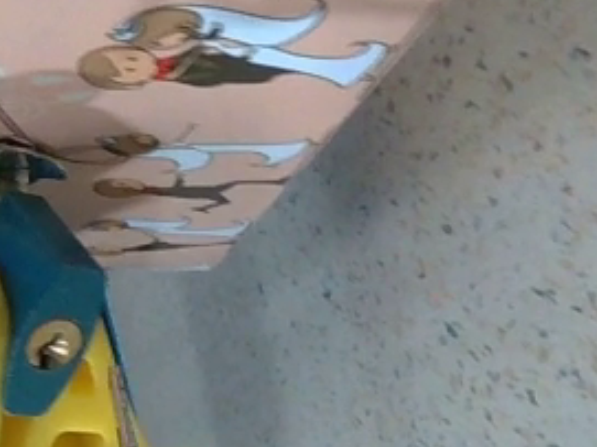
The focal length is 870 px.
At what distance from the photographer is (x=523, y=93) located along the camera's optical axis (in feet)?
0.590

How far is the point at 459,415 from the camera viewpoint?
23.1 centimetres

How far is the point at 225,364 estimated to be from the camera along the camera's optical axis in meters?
0.422

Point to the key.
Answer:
(126,401)

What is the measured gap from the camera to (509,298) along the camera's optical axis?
0.655 feet

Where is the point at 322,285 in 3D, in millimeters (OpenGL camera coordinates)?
(7, -20, -293)

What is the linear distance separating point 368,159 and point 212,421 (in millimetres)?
266

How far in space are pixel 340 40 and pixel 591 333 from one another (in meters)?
0.091

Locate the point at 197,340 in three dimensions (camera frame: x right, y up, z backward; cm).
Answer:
(-5.5, -6.2, -46.4)

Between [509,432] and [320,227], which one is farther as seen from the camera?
[320,227]

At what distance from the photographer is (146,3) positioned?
100mm

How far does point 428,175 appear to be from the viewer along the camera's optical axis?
218 millimetres

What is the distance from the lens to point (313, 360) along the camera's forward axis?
0.314m

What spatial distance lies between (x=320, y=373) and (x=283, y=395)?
45mm

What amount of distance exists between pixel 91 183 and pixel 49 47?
0.058 meters

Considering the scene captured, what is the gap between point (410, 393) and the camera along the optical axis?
0.252 m

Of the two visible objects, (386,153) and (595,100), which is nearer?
(595,100)

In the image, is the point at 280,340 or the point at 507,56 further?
the point at 280,340
